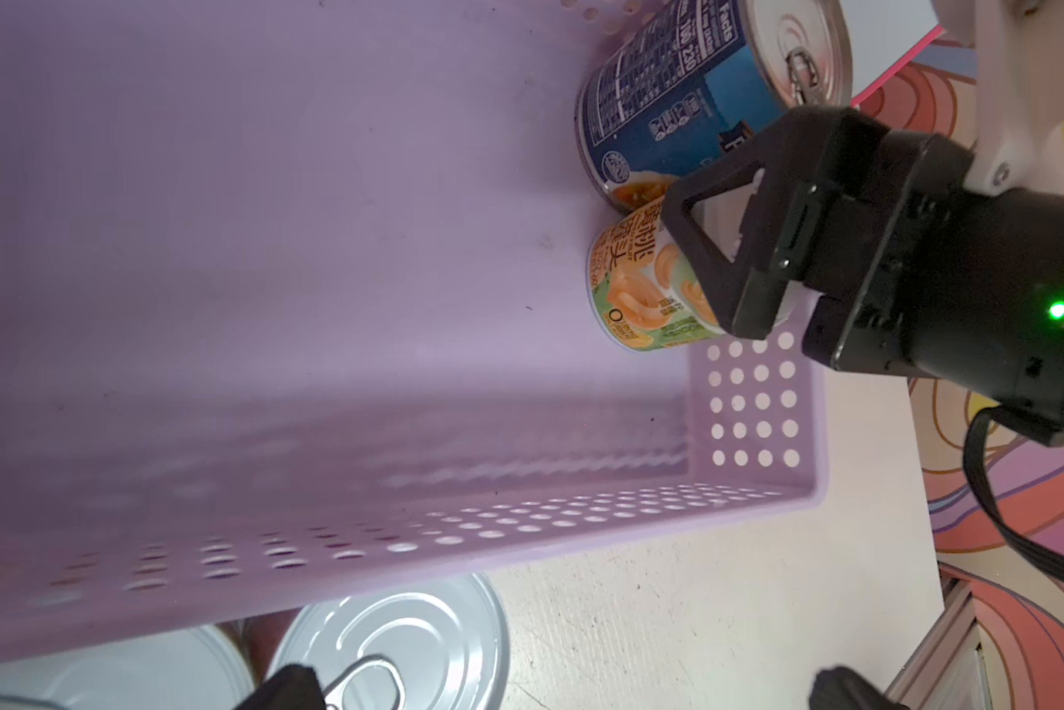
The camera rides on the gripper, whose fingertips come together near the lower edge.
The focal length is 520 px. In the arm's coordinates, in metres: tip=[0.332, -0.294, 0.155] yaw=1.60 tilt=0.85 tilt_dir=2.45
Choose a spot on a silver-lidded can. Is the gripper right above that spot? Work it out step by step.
Silver-lidded can: pixel (739, 53)
Spot straight below the gripper: (407, 609)
Gap right in the image: about 0.114 m
Gap up in the image: about 0.200 m
Image right, in the arm's axes = (cos(yaw), sin(yaw)) = (cos(1.60), sin(1.60)) = (-0.029, 1.000)
Image up, in the arm's axes = (-sin(yaw), cos(yaw)) = (-1.000, -0.029)
Move = gap right * image right + gap up * image up = 0.114 * (-0.029, 1.000) + 0.200 * (-1.000, -0.029) = (-0.203, 0.108) m
Goal = tip + move = (0.332, -0.294) + (-0.203, 0.108) = (0.129, -0.186) m
Length of the move = sqrt((-0.203)^2 + 0.108^2) = 0.230 m
Lined up (within 0.02 m)? 0.230 >= 0.02, so no
